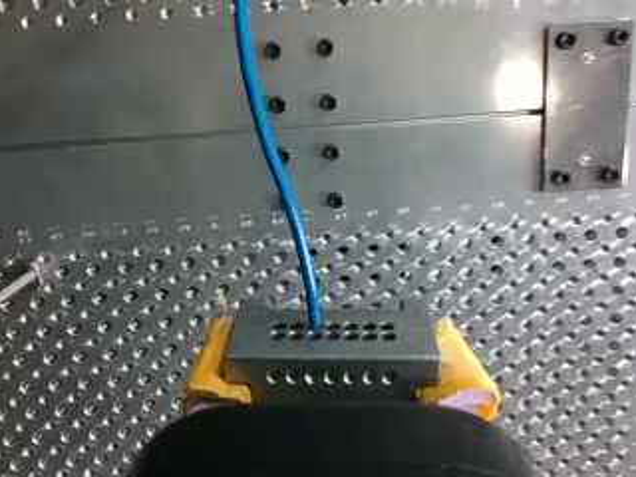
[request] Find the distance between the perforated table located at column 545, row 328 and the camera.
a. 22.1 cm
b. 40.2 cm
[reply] b
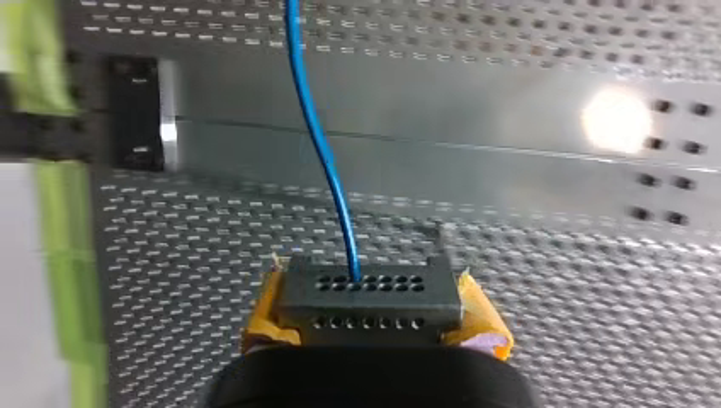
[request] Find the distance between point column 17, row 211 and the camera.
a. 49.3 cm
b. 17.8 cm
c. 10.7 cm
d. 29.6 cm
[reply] a
